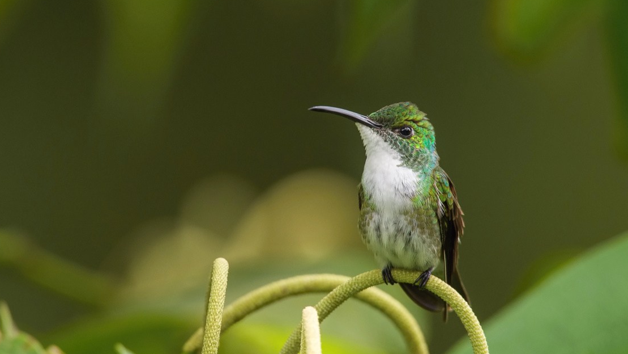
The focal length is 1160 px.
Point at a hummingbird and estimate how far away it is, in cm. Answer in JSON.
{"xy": [408, 199], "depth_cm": 43.2}
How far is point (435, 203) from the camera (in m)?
0.436
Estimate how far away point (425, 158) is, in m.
0.440
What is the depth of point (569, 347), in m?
0.542
